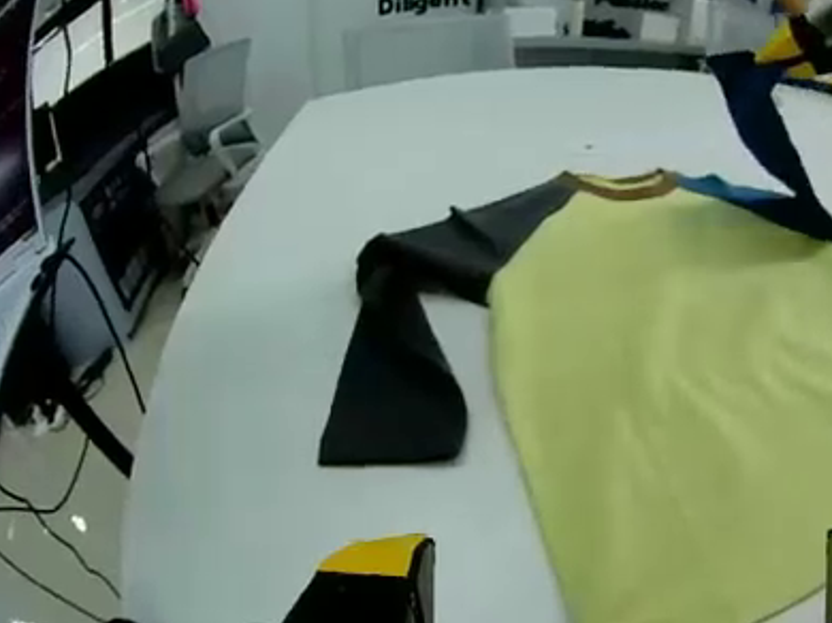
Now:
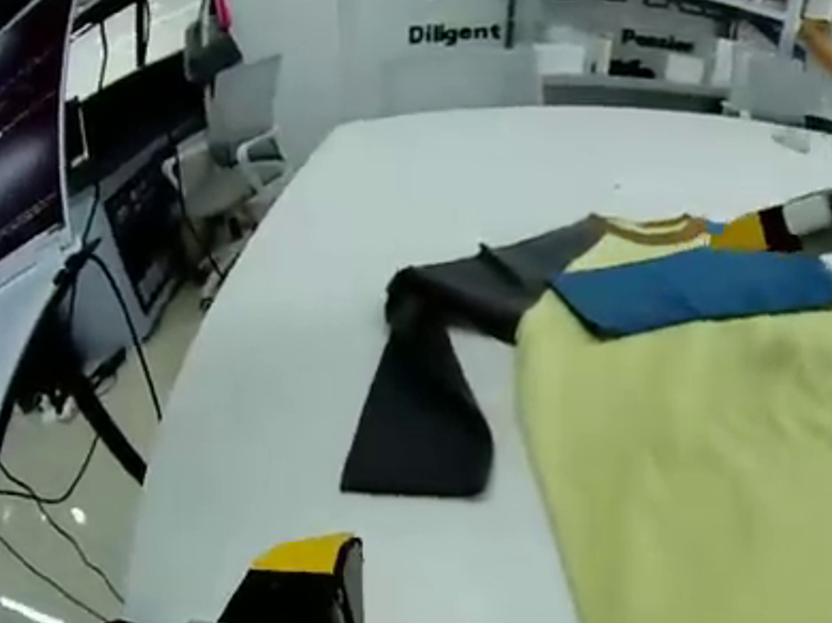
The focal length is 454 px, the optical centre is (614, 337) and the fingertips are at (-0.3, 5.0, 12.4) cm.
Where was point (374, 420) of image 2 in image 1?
[348, 392]
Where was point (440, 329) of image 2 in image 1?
[412, 296]
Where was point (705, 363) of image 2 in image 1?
[679, 319]
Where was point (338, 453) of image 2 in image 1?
[315, 427]
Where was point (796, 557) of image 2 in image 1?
[777, 516]
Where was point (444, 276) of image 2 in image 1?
[415, 242]
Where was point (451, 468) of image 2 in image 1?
[425, 434]
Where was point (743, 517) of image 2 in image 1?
[721, 475]
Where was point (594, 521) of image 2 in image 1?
[569, 482]
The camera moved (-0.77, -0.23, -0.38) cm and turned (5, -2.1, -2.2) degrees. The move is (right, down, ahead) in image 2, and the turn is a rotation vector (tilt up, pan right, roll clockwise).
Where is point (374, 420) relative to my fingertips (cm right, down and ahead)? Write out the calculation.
Same point in image 1: (348, 392)
Lens distortion: too large to triangulate
Depth ≈ 25.0 cm
Right of the camera ≈ -14.9 cm
Down from the camera ≈ 5.2 cm
Offset = (right, down, depth) - fingertips = (-14.9, 5.2, 25.0) - (-0.3, 5.0, 12.4) = (-14.6, 0.2, 12.6) cm
Would the fingertips close on that exact spot? no
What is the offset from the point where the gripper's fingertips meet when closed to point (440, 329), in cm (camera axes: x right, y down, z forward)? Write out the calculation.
Same point in image 1: (412, 296)
Lens distortion: small
Corrected for the turn = (412, 296) rotated by (-5, 2.1, 2.2) degrees = (433, 329)
Shift in x = 433 - 440 = -7 px, too small to triangulate
Depth ≈ 31.4 cm
Right of the camera ≈ -12.7 cm
Down from the camera ≈ -0.5 cm
Offset = (right, down, depth) - fingertips = (-12.7, -0.5, 31.4) - (-0.3, 5.0, 12.4) = (-12.4, -5.5, 19.0) cm
Would the fingertips close on that exact spot? no
